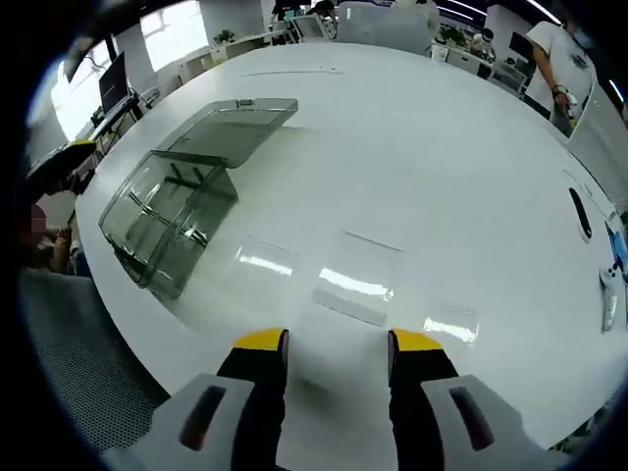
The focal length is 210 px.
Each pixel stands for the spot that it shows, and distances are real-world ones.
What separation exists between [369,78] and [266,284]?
0.434m

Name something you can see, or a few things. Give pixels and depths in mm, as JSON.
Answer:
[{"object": "dual guide fixture", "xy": [167, 218], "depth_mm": 172}, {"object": "white worktop", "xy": [461, 167], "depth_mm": 195}]

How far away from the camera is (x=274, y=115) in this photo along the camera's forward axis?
0.206 meters

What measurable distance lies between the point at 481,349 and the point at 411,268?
0.289ft

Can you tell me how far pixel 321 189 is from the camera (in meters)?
0.179

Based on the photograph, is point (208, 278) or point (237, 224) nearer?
point (208, 278)

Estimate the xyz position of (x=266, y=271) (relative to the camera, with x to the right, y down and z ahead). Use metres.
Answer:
(-0.047, 0.023, 0.144)

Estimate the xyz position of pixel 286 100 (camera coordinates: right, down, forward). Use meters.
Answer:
(-0.052, -0.163, 0.199)

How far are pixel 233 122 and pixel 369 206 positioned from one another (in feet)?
0.703

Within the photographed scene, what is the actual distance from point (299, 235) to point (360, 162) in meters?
0.098

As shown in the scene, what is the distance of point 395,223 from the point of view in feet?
0.527

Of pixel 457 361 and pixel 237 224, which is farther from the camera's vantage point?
pixel 237 224

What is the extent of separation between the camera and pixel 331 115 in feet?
0.808

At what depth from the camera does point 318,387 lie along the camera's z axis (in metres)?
0.106

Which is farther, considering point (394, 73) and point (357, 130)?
point (394, 73)

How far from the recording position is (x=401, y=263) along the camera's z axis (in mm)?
144

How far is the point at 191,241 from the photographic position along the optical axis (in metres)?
0.134

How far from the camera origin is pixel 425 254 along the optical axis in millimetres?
146
